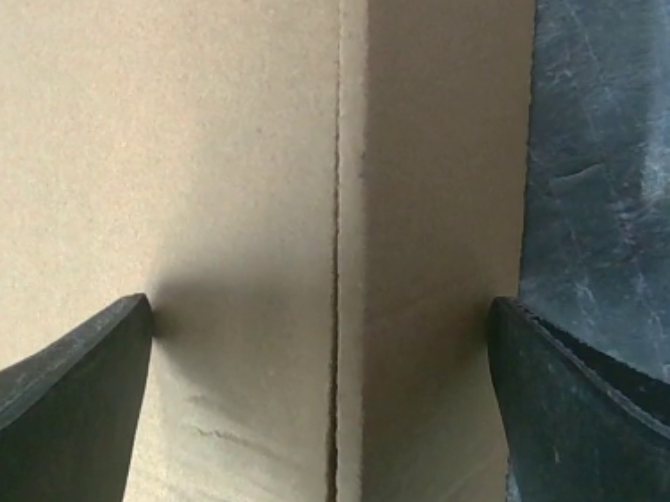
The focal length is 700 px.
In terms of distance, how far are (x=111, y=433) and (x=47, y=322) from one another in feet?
0.193

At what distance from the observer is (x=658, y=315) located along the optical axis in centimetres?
14.2

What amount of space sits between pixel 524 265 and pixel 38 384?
0.350 ft

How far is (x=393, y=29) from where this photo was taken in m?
0.111

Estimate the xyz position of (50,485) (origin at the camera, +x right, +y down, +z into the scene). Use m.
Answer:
(-0.039, 0.032, 0.096)

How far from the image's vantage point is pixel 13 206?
6.86 inches

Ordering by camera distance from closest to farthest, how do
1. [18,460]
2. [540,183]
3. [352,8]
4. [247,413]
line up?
1. [18,460]
2. [352,8]
3. [247,413]
4. [540,183]

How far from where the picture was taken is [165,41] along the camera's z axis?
13.4cm

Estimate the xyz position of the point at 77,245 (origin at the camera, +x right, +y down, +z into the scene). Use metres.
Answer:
(-0.059, -0.001, 0.159)

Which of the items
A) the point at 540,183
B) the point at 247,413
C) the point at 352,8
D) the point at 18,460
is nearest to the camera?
the point at 18,460

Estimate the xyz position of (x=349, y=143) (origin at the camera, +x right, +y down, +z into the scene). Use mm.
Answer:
(2, -17, 110)

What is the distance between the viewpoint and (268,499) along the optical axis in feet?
0.420

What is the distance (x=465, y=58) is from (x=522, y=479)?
0.078 metres

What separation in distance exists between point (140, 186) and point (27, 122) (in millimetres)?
46

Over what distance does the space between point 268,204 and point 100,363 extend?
0.038 metres

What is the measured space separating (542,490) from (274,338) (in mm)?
51

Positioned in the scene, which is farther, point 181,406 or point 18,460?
point 181,406

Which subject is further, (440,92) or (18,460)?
(440,92)

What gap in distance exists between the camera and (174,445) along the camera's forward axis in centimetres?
14.4

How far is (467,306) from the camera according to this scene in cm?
13.8

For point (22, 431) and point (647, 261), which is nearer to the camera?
point (22, 431)

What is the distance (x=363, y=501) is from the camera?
0.118 metres

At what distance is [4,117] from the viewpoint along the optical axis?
0.573 ft
